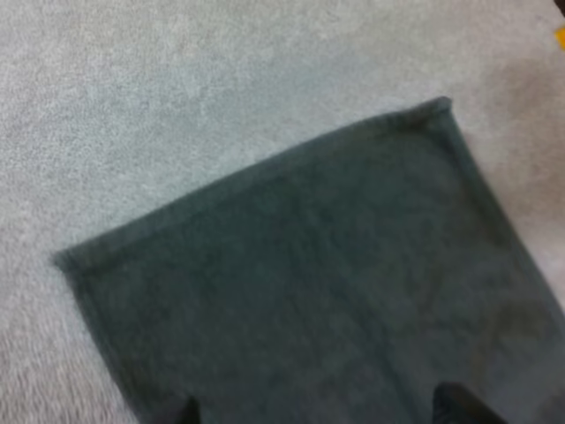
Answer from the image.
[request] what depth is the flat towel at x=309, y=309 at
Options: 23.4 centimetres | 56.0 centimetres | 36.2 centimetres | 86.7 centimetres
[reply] 36.2 centimetres
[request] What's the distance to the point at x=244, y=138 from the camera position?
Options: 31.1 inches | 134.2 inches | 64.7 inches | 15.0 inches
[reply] 15.0 inches
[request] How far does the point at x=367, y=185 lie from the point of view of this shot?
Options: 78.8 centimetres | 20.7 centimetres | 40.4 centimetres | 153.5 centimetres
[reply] 40.4 centimetres
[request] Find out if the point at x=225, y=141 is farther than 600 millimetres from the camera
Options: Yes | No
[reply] No
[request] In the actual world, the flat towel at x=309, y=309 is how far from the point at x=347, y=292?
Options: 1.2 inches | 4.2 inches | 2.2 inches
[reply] 1.2 inches
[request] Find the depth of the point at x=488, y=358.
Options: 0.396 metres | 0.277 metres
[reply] 0.396 metres
